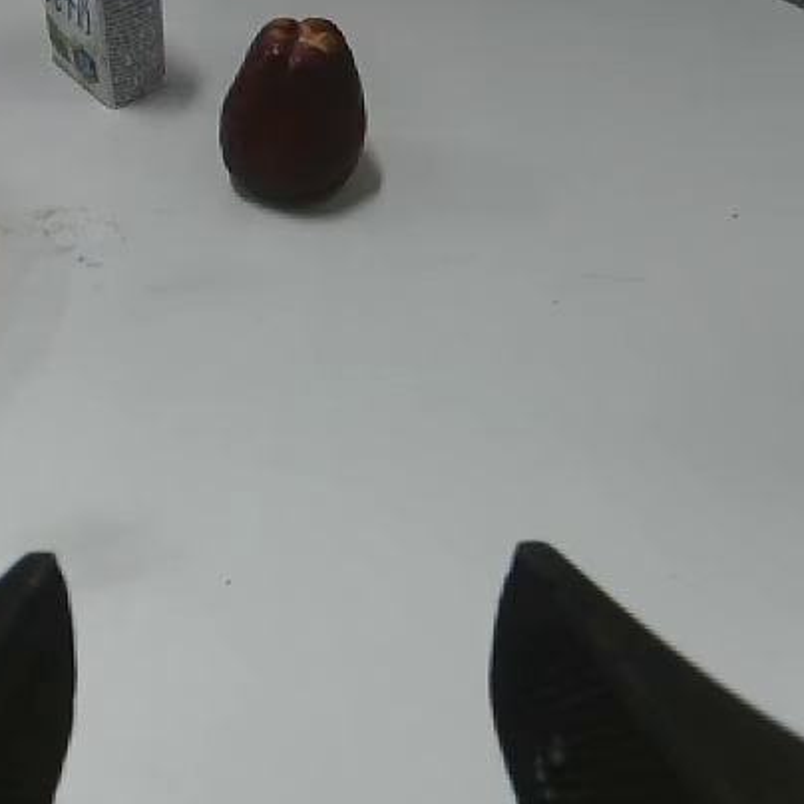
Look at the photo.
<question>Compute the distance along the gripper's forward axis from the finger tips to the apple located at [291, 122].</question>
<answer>Estimated 15.1in.</answer>
